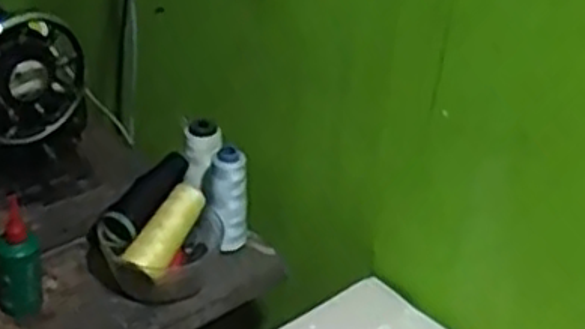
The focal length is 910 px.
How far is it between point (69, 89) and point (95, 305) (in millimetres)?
227

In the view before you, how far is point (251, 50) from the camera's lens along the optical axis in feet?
3.234

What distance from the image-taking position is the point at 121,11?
3.498ft

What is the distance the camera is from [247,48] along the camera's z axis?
39.08 inches

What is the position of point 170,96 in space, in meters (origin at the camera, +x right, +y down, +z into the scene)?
(-0.147, -0.081, 1.094)

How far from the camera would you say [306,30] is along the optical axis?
2.994ft

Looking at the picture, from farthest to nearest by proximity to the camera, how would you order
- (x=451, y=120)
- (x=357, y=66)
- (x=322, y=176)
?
(x=322, y=176)
(x=357, y=66)
(x=451, y=120)

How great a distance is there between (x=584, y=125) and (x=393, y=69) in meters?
0.190

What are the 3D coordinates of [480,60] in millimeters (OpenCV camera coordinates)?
(151, -84, 754)

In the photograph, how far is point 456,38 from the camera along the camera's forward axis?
763 mm

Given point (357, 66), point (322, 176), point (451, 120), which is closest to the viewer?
point (451, 120)

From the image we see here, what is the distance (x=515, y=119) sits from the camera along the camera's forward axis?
0.756 metres

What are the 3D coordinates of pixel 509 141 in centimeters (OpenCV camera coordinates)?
(17.8, -1.8, 76.7)

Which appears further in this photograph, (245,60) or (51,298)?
(245,60)

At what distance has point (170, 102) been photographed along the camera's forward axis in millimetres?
1095

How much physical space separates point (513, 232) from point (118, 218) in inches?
14.30

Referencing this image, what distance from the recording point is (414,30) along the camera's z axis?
0.798m

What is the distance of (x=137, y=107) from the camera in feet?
3.720

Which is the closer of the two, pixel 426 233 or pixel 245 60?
pixel 426 233

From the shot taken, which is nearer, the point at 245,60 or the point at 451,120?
the point at 451,120

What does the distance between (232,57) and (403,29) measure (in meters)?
0.263

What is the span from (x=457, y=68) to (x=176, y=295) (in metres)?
0.343

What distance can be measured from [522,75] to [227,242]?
354mm
